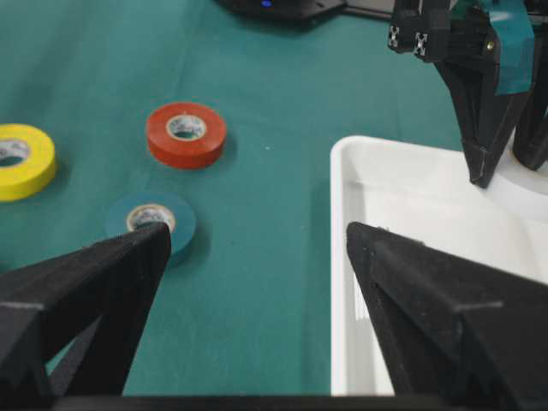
- In this picture, how far from the camera is the surface at (541,327)? Give it in mm. Roughly is fine.
- Approximately 80 mm.
- Given the surface at (357,391) and the surface at (468,300), return the one closer to the camera.
- That's the surface at (468,300).
- Estimate the distance between the camera and the surface at (284,235). Give it in mm. Roughly is fine.
- The depth is 460 mm.
- Give me the range from the camera to the surface at (128,285). Give it in mm. Roughly is fine.
- Looks like 124 mm.
- the depth at the surface at (121,125)? Give it in mm. Roughly is fine.
- Depth: 518 mm.
- So how far is the surface at (468,300) from the surface at (121,125)? Give it in mm. Roughly is fine.
- It's about 471 mm.
- What depth would a depth sensor at the camera report for the surface at (404,170)? Give it in mm. Roughly is fine.
- 508 mm from the camera.
